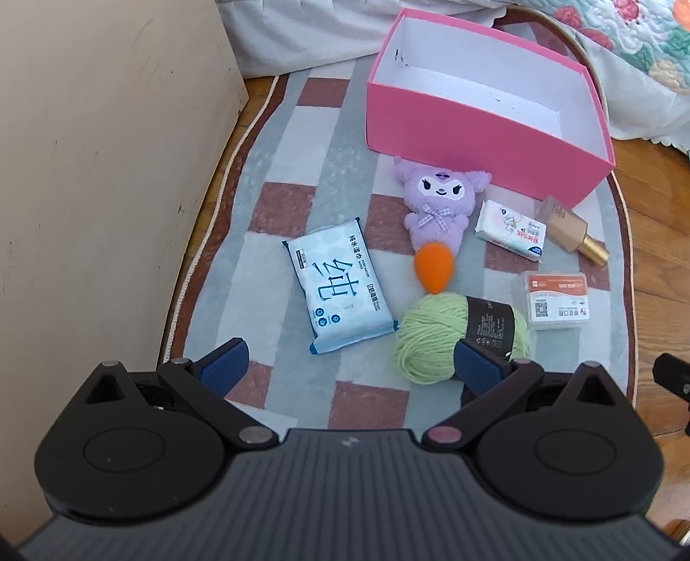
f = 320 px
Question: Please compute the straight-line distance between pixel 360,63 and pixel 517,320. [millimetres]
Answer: 435 millimetres

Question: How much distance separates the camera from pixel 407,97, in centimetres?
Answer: 27.9 centimetres

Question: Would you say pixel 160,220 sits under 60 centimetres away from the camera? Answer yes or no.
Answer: Yes

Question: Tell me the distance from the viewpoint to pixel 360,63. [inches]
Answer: 17.3 inches

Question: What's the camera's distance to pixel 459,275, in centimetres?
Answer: 32.4 centimetres

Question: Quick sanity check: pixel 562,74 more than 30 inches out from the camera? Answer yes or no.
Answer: No

